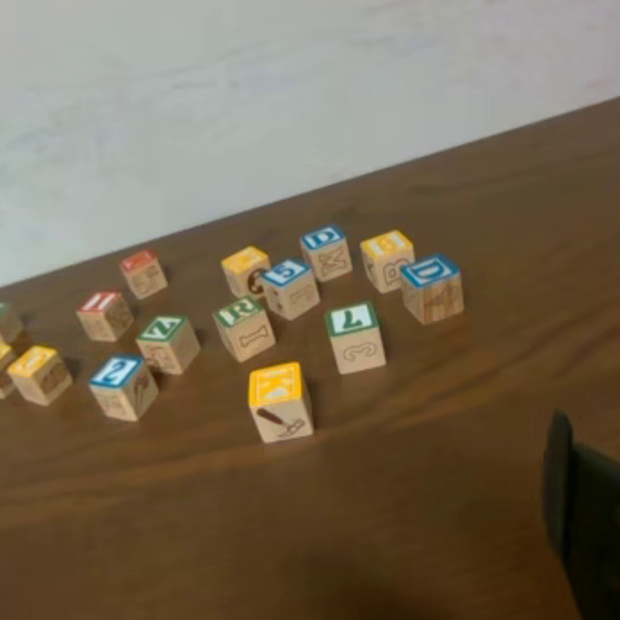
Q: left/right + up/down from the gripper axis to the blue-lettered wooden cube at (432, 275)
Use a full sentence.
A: In gripper coordinates, pointing the fingers straight at the blue-lettered wooden cube at (432, 275) calls for a shift of 122 mm to the right and 70 mm down.
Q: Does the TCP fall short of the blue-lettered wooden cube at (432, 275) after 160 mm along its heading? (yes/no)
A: yes
